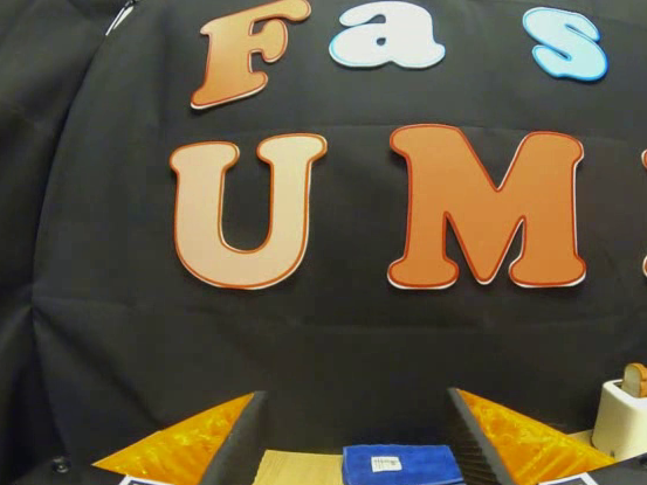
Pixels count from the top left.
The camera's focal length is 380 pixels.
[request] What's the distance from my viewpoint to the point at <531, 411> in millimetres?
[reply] Its depth is about 539 mm.
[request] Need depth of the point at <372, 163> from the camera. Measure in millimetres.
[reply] It's roughly 623 mm from the lens.
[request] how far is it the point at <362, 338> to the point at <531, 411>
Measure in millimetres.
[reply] Estimated: 360 mm.
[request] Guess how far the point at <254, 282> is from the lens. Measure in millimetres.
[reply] The depth is 642 mm.
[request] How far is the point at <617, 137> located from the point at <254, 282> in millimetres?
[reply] About 749 mm, straight-line.
